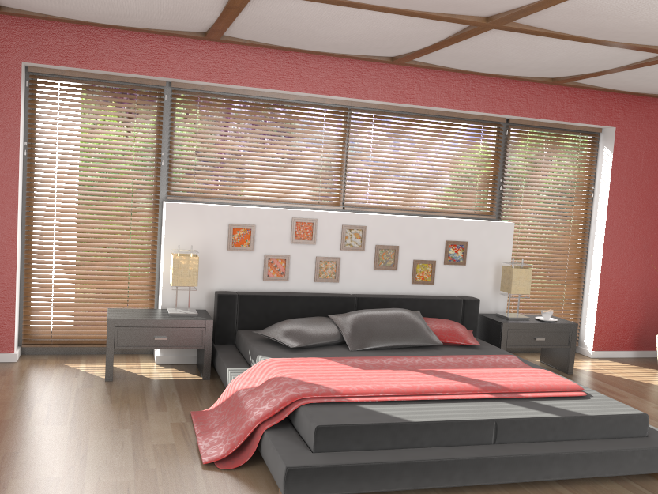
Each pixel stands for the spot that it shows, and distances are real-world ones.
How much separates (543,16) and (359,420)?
92.0 inches

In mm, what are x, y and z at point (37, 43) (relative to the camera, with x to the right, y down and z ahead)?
(-2007, -1403, 4838)

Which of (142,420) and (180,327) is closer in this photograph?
(142,420)

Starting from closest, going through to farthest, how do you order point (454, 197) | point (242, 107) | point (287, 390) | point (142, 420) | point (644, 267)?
1. point (287, 390)
2. point (142, 420)
3. point (242, 107)
4. point (454, 197)
5. point (644, 267)

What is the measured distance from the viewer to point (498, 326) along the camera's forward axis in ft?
18.3

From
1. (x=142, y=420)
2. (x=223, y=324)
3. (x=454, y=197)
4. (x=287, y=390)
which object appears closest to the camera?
(x=287, y=390)

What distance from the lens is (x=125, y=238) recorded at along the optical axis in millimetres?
5301

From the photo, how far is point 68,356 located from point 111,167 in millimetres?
1447

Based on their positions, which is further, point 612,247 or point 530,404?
point 612,247

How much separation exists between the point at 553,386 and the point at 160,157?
10.7 feet

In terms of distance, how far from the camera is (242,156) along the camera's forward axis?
5526mm

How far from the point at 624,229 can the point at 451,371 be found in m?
3.17

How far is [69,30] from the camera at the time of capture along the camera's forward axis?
193 inches

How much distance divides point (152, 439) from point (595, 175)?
474 centimetres

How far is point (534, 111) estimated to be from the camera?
6.03m

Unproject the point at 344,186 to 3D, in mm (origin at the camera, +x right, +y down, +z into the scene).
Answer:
(124, -497, 5813)

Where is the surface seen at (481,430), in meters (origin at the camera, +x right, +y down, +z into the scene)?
(0.74, 0.89, 3.40)

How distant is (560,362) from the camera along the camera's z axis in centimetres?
584

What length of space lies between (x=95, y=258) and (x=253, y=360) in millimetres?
1607

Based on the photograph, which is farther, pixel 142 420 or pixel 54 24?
pixel 54 24

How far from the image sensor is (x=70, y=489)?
3029mm

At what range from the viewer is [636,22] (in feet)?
11.8

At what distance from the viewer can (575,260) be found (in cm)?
651
